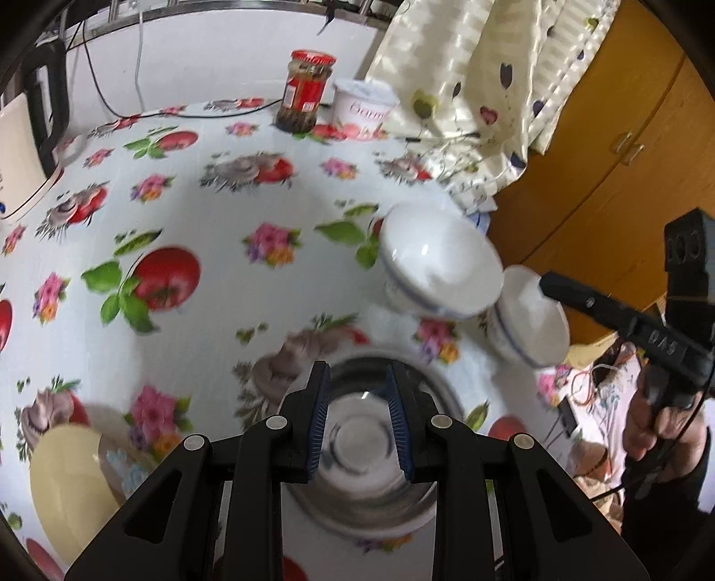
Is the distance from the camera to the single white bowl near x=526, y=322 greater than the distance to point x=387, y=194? No.
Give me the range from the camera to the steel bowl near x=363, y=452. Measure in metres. 0.18 m.
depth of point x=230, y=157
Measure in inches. 12 in.
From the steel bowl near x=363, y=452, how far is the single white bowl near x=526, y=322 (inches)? 9 in.
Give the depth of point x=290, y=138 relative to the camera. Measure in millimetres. 355 mm.
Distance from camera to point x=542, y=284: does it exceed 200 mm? No.
